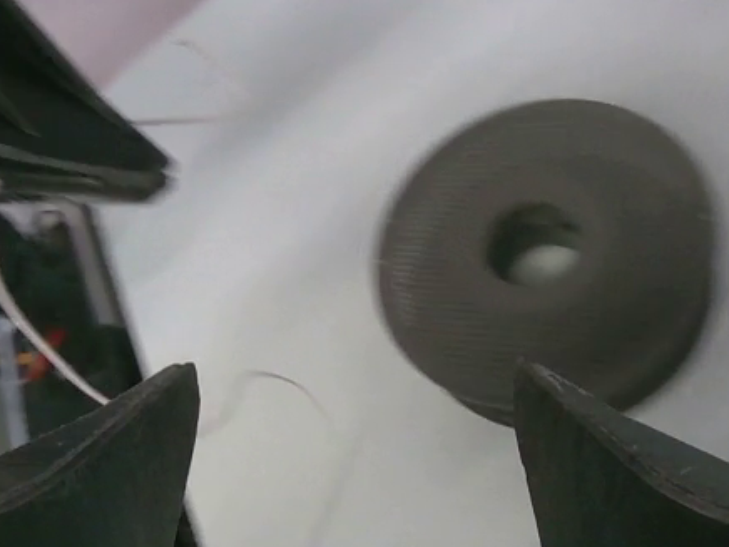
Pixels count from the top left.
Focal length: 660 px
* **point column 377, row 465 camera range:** 44 cm.
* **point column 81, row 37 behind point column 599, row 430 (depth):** 68 cm.
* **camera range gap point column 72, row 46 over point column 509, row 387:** 43 cm.
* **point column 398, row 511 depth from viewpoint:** 42 cm.
